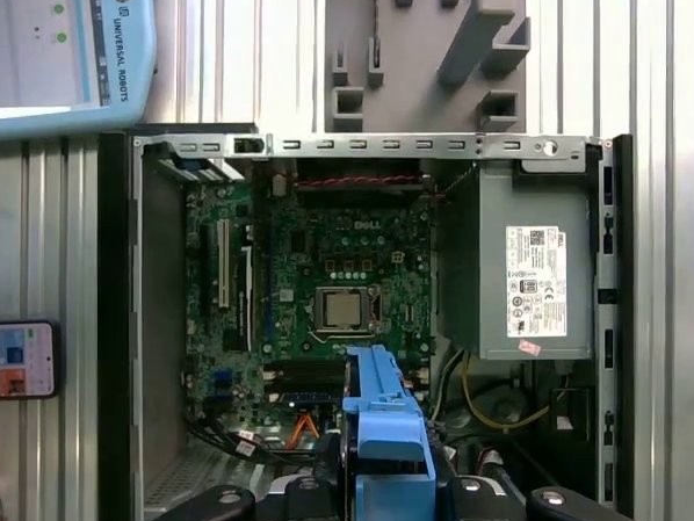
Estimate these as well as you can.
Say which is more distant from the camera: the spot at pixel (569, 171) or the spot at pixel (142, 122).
I'd go with the spot at pixel (142, 122).
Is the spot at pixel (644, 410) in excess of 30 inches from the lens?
No.
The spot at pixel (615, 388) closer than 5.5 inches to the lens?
No.
